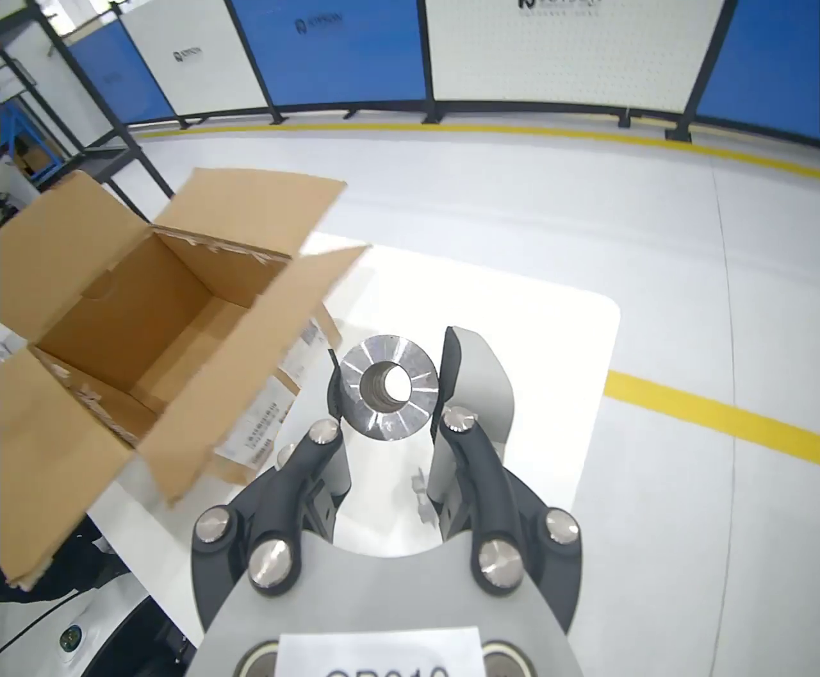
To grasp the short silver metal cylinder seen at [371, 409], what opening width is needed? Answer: The short silver metal cylinder seen at [371, 409] measures 3.4 cm across.
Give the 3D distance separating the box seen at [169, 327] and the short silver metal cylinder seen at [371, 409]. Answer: As the crow flies, the box seen at [169, 327] to the short silver metal cylinder seen at [371, 409] is 57.0 cm.
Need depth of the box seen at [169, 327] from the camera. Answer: From the lens, the box seen at [169, 327] is about 52.6 cm away.
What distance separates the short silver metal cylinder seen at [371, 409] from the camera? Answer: From the viewpoint of this photo, the short silver metal cylinder seen at [371, 409] is 11.2 cm away.
